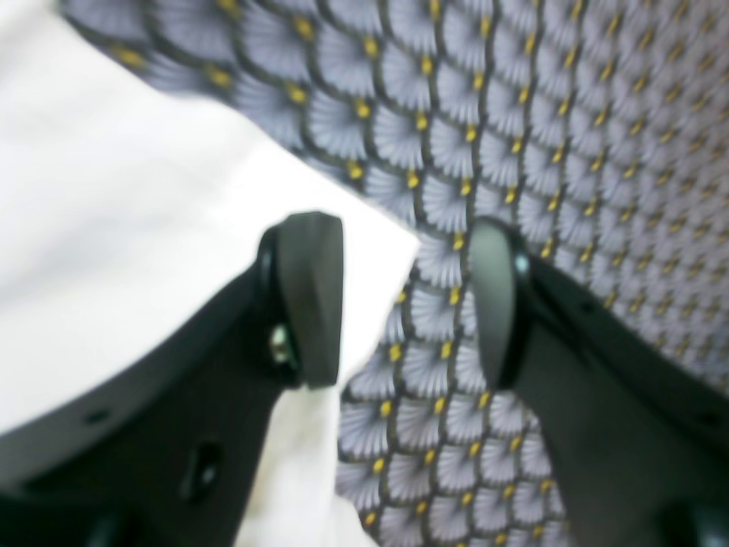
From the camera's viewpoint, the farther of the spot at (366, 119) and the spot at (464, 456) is the spot at (464, 456).
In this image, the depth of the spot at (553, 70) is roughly 205 mm.
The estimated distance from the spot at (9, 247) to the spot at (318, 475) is 140 mm.
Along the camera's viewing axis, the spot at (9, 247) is 144 mm out.
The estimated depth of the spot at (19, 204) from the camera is 144 mm.
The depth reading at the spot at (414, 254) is 189 mm.
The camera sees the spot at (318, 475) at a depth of 184 mm.
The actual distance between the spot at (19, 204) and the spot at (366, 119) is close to 123 mm.
